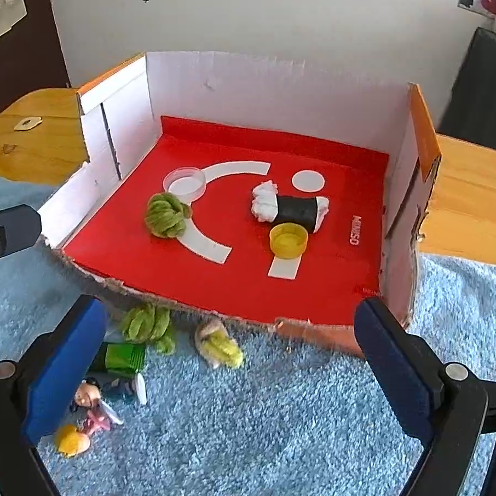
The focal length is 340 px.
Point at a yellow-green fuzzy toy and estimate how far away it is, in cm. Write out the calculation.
Location: (165, 212)
Edges: (157, 236), (175, 196)
Apparent size = sqrt((175 - 157)^2 + (236 - 196)^2) = 44 px
Physical size: about 3.7 cm
Depth = focal length * physical size / apparent size = 340 * 3.7 / 44 = 28.6 cm
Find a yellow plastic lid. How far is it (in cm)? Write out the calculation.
Location: (289, 239)
Edges: (270, 241), (307, 241)
Apparent size = 307 - 270 = 37 px
Physical size: about 3.0 cm
Depth = focal length * physical size / apparent size = 340 * 3.0 / 37 = 27.6 cm
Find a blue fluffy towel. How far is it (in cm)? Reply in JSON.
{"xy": [277, 461], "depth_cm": 15.6}
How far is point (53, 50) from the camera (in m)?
1.402
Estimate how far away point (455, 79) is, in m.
1.056
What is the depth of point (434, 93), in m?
1.131
